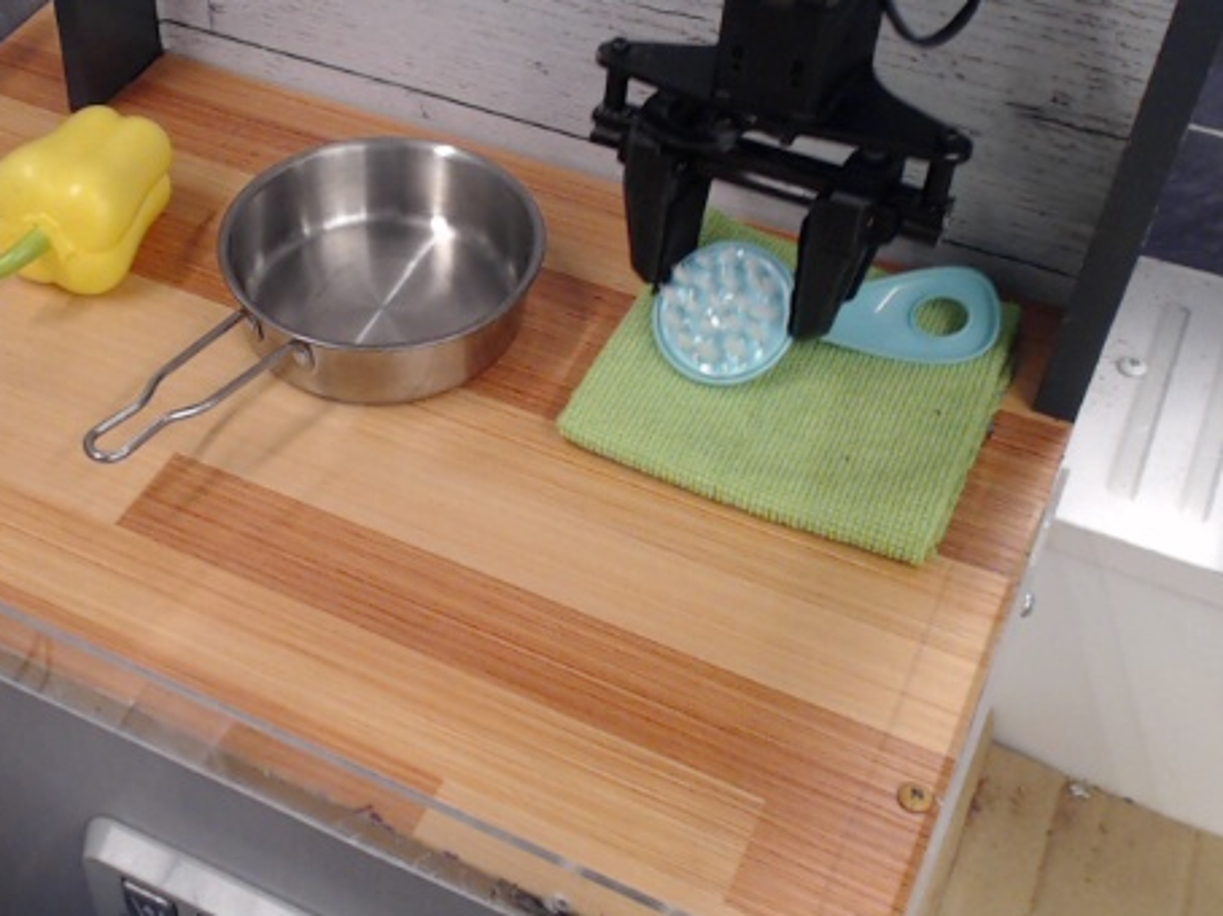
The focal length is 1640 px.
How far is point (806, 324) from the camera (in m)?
0.454
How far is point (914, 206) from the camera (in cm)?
42.5
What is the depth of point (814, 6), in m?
0.401
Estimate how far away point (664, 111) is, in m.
0.450
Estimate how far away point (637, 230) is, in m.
0.468
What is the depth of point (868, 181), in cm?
42.6
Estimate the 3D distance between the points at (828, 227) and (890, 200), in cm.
1.7
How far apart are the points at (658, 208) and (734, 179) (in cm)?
2.2
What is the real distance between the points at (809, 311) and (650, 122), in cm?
6.8
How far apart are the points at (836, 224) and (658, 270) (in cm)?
6.0
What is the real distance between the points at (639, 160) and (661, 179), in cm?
0.8
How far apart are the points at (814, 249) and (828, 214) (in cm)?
1.2
